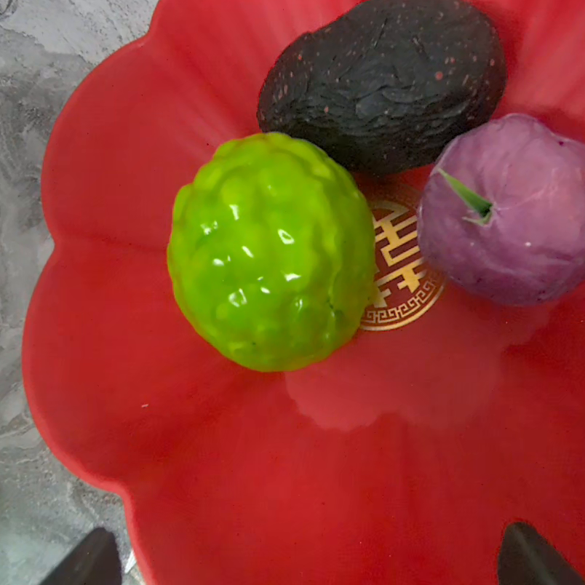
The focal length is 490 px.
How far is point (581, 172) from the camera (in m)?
0.143
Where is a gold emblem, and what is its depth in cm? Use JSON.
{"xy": [399, 270], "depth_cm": 20.0}
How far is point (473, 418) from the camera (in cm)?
17.7
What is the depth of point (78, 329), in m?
0.178
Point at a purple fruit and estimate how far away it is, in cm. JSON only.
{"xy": [517, 209], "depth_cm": 14.2}
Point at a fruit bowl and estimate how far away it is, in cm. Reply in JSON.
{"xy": [394, 527], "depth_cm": 15.3}
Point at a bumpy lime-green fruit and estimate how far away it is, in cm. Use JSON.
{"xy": [271, 251], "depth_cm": 14.1}
